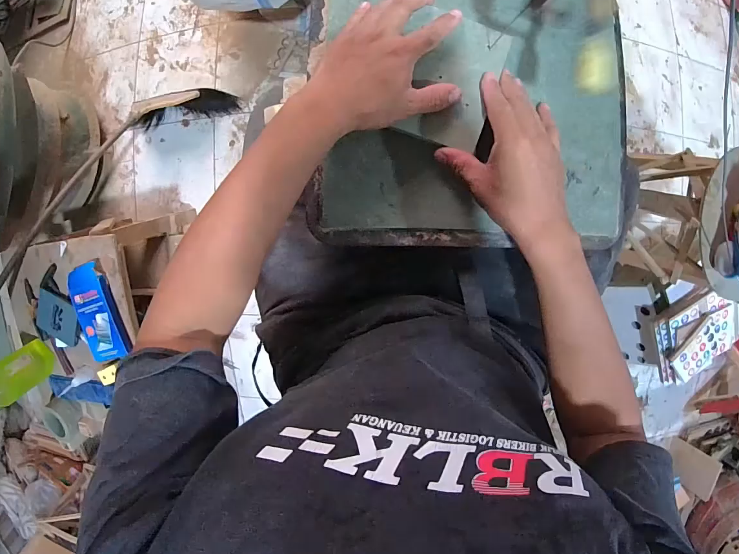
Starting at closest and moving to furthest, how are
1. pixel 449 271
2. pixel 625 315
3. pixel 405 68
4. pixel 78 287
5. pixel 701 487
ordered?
pixel 405 68 < pixel 449 271 < pixel 78 287 < pixel 625 315 < pixel 701 487

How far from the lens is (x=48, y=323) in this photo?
24.97 inches

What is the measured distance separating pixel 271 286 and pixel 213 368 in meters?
0.217

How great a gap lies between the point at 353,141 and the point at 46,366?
84.1cm

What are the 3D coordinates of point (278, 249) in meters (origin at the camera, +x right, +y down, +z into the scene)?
(-0.117, -0.034, 0.502)

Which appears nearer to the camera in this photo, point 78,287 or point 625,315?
point 78,287

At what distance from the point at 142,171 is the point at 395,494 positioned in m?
1.209

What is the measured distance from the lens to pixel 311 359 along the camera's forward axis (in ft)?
1.523

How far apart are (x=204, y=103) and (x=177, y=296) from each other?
93.8 cm

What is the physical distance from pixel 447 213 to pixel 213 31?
1.007m

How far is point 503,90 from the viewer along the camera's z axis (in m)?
0.339

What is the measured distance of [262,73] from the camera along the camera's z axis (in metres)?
0.985

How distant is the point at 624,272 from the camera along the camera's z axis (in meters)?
1.031

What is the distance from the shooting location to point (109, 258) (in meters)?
0.625

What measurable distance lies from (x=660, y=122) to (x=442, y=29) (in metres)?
1.133

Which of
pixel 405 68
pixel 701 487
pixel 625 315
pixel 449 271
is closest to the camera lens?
pixel 405 68

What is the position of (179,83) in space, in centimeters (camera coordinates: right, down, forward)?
(-57.6, -56.7, 98.9)

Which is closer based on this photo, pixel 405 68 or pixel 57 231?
pixel 405 68

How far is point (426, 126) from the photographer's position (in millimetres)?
359

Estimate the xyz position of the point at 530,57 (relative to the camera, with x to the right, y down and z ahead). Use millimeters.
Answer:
(173, -239, 360)

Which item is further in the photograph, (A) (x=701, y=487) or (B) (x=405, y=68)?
(A) (x=701, y=487)

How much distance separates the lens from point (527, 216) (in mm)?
326

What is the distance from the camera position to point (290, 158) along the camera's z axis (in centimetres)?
30.8
